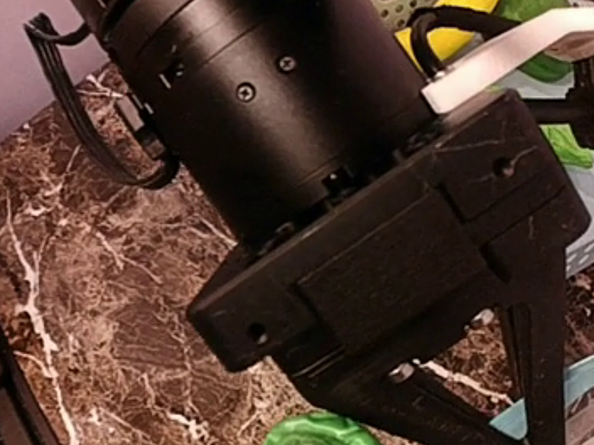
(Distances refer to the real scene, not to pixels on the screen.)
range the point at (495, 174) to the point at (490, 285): 1.4 inches
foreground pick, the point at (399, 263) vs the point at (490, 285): the point at (399, 263)
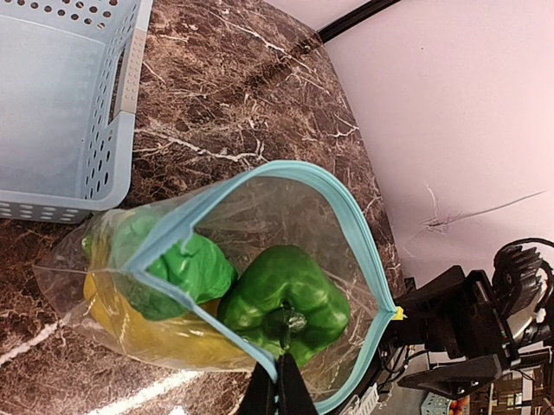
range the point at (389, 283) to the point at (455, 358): 14.8 inches
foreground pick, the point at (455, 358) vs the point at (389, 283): the point at (455, 358)
